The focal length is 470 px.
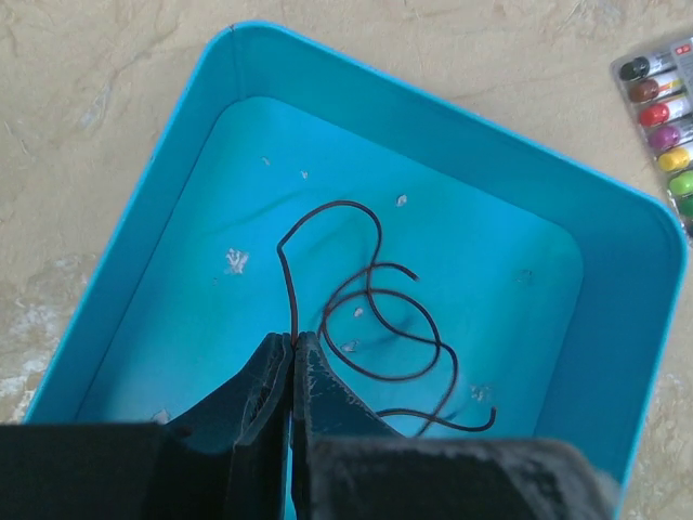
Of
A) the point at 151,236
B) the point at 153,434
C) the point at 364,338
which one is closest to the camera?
the point at 153,434

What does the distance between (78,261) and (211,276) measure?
56mm

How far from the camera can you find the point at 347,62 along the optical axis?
0.521 feet

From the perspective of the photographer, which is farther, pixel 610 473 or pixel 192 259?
pixel 192 259

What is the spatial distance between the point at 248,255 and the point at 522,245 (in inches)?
4.95

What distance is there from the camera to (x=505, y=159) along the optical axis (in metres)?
0.183

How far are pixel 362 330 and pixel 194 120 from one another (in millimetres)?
109

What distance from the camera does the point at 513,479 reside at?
0.031 metres

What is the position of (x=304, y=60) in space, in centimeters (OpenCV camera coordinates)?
(-1.5, -7.2, 16.8)

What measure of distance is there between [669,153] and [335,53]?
17.9 centimetres

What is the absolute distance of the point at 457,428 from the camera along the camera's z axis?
0.205 m

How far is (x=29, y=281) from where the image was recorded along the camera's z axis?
18.4 centimetres

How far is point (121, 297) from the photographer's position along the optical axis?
0.562 ft

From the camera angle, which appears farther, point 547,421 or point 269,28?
point 547,421

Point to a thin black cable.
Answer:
[290, 287]

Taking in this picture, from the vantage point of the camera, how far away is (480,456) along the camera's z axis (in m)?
0.032

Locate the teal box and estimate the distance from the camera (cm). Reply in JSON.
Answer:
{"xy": [654, 249], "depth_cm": 18.0}

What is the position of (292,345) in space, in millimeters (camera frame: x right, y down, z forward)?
(-15, 23, 128)

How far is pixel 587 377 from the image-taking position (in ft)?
0.632
